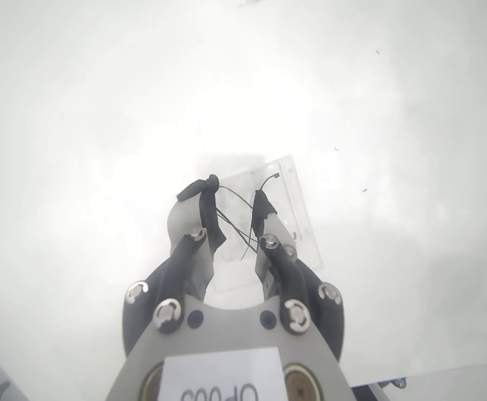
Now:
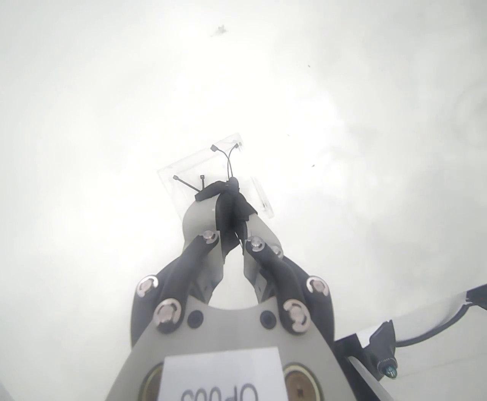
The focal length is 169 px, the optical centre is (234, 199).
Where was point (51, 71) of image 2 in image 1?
[36, 56]
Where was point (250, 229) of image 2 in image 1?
moved
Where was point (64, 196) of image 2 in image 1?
[61, 208]
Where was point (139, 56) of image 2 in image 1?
[144, 35]
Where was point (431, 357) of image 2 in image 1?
out of view
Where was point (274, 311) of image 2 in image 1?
on the gripper
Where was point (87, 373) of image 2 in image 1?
[94, 385]
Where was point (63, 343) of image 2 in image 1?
[69, 355]
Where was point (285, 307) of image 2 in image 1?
on the gripper
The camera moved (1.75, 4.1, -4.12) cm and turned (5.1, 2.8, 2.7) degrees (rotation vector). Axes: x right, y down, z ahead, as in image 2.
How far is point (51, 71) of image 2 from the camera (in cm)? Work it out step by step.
Same point in image 1: (36, 56)
Lens distortion: small
Without the rotation = (36, 56) rotated by (-5.1, -2.8, -2.7) degrees = (24, 82)
Parallax in x = 24 - 51 = -27 px
Pixels from centre = 24 - 234 = -210 px
Depth = (focal length · move right - pixels from centre · move ahead) / parallax = (169 · 1.75 - (-210) · (-4.12)) / (-27) = (295.75 - 865.2) / (-27) = -569.45 / (-27) = 21.1 cm
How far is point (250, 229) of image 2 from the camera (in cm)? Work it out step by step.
Same point in image 1: it moved, so can't triangulate
Depth by eye ≈ 10.2 cm
